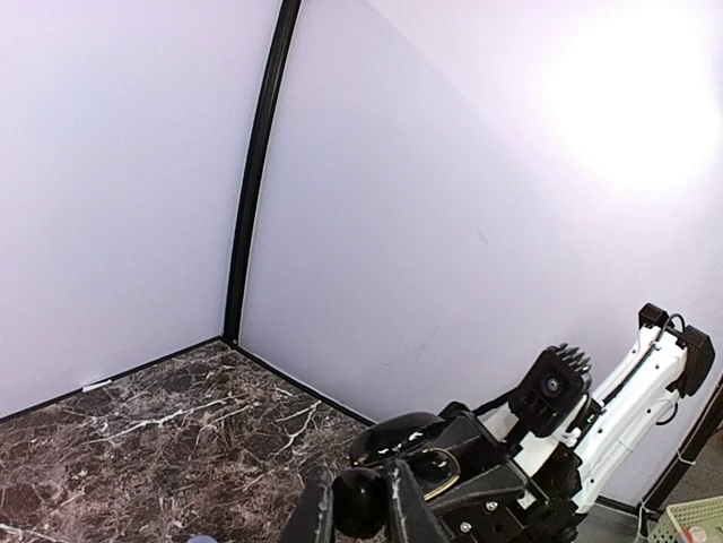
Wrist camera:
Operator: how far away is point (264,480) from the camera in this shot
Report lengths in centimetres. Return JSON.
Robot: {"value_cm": 51.7}
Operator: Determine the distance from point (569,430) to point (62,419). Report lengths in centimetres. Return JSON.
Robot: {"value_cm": 69.5}
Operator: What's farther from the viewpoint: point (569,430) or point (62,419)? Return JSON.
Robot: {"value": "point (62,419)"}
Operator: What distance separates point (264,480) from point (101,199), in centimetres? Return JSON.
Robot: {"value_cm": 51.7}
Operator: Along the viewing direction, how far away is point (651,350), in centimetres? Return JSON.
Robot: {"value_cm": 32.7}
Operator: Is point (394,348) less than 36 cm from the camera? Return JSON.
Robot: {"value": false}
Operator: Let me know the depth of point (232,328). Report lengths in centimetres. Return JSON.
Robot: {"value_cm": 93.4}
